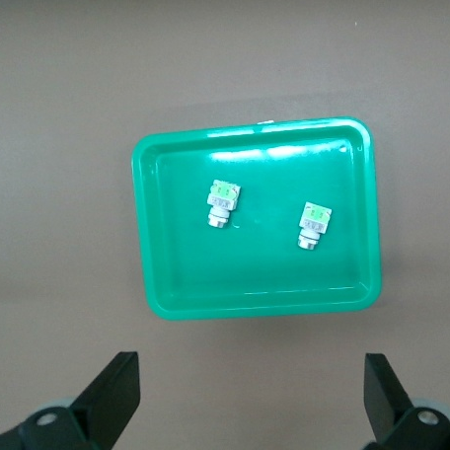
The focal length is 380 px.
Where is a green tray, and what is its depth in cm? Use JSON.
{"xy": [255, 283], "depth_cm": 56.0}
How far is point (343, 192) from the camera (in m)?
0.54
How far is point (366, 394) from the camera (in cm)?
14.7
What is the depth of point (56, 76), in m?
0.55
